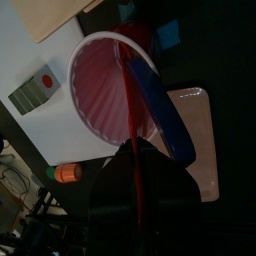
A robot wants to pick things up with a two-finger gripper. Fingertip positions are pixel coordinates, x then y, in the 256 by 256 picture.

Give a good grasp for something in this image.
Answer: [[26, 71], [47, 104]]

